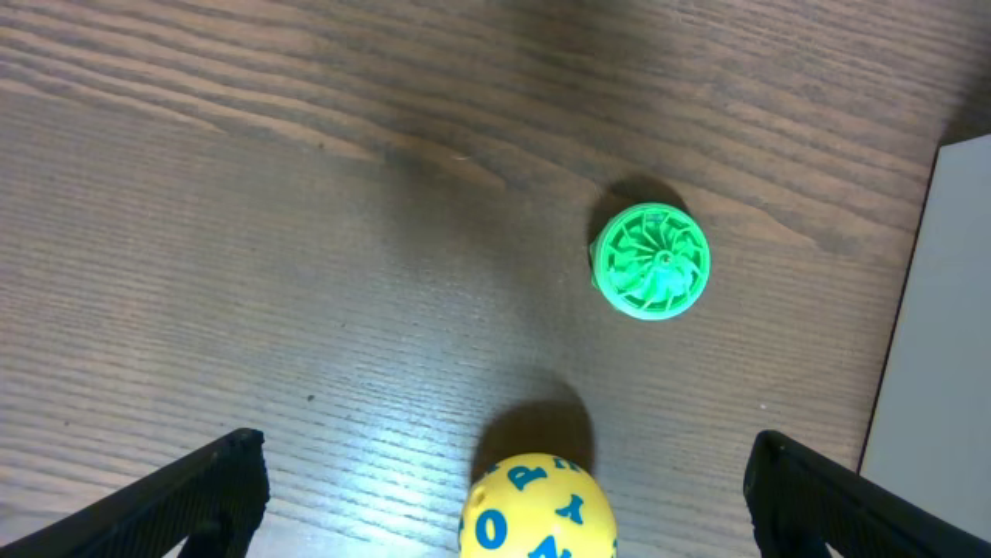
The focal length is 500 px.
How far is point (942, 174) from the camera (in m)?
0.246
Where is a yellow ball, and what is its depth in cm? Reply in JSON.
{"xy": [538, 513], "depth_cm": 18.8}
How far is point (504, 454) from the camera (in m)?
0.245
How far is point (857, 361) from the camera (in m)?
0.255
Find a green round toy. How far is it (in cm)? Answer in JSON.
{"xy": [648, 248], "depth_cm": 22.1}
